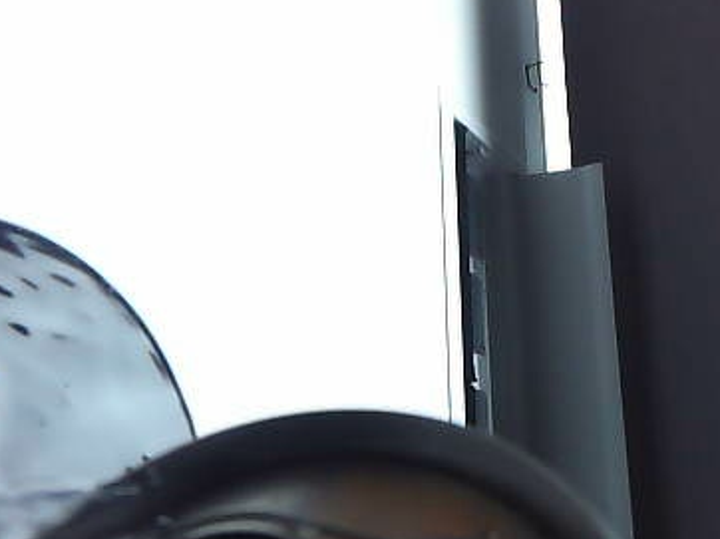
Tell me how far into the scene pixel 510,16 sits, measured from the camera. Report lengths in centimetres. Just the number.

61.1

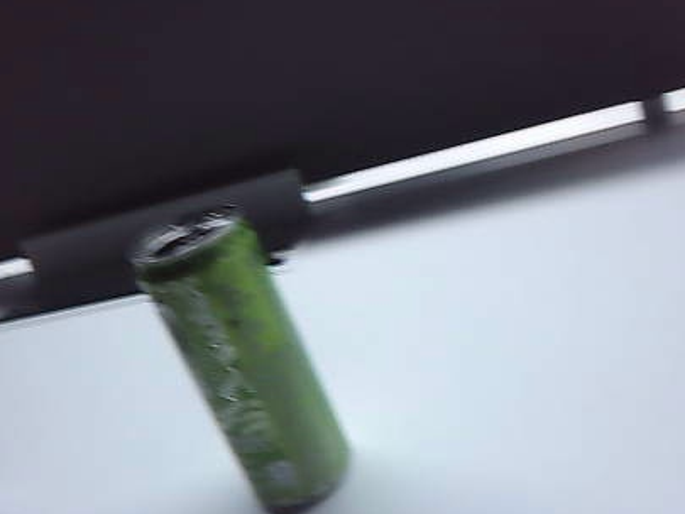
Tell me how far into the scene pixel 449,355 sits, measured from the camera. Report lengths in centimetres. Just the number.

45.2

